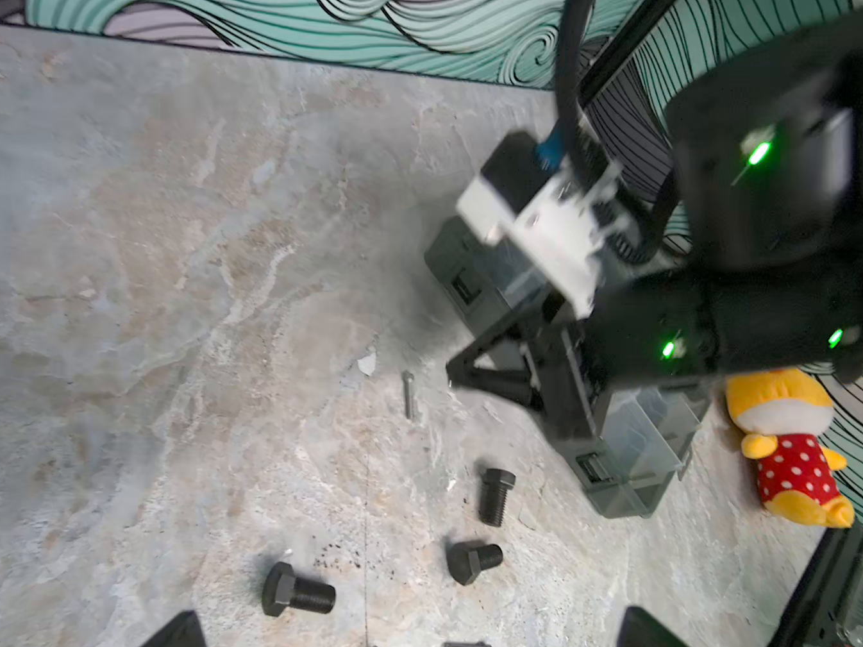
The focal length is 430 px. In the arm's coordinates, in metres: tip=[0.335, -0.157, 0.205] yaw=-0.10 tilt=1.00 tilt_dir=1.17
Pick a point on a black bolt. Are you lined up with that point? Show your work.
Black bolt: at (286, 589)
Where the gripper would land if lowered vertically: (278, 612)
Gap right in the picture: about 0.003 m
Gap up in the picture: about 0.010 m
Picture right, in the arm's axes = (cos(yaw), sin(yaw)) = (cos(-0.10), sin(-0.10)) = (0.995, -0.100)
Picture up, in the arm's axes = (-sin(yaw), cos(yaw)) = (0.100, 0.995)
Move = gap right * picture right + gap up * picture up = 0.003 * (0.995, -0.100) + 0.010 * (0.100, 0.995) = (0.004, 0.010) m
Goal = tip + move = (0.335, -0.157) + (0.004, 0.010) = (0.339, -0.147) m
Distance to move = sqrt(0.004^2 + 0.010^2) = 0.011 m
Lined up (within 0.02 m)? 0.011 < 0.02, so yes
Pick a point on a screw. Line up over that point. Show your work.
Screw: at (470, 557)
Where the gripper would land if lowered vertically: (278, 612)
Gap right in the picture: about 0.125 m
Gap up in the picture: about 0.031 m
Picture right, in the arm's axes = (cos(yaw), sin(yaw)) = (cos(-0.10), sin(-0.10)) = (0.995, -0.100)
Picture up, in the arm's axes = (-sin(yaw), cos(yaw)) = (0.100, 0.995)
Move = gap right * picture right + gap up * picture up = 0.125 * (0.995, -0.100) + 0.031 * (0.100, 0.995) = (0.127, 0.018) m
Goal = tip + move = (0.335, -0.157) + (0.127, 0.018) = (0.462, -0.139) m
Distance to move = sqrt(0.127^2 + 0.018^2) = 0.128 m
Lined up already (within 0.02 m)? 0.128 >= 0.02, so no
